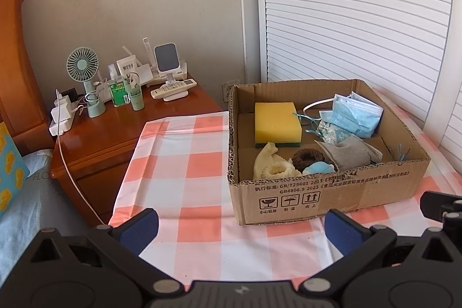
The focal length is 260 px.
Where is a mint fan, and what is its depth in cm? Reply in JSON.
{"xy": [83, 63], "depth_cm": 59.5}
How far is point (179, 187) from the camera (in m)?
0.36
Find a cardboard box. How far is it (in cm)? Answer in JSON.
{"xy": [304, 198], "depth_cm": 27.2}
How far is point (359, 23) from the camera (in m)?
0.53
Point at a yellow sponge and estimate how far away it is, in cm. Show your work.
Pixel: (275, 125)
Edge pixels: (254, 124), (300, 124)
Size in pixels = 300 - 254 = 46 px
True size ~ 6.8 cm
Distance from the camera = focal length * true size / size in pixels = 260 * 6.8 / 46 = 38.4 cm
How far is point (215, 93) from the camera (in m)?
1.07
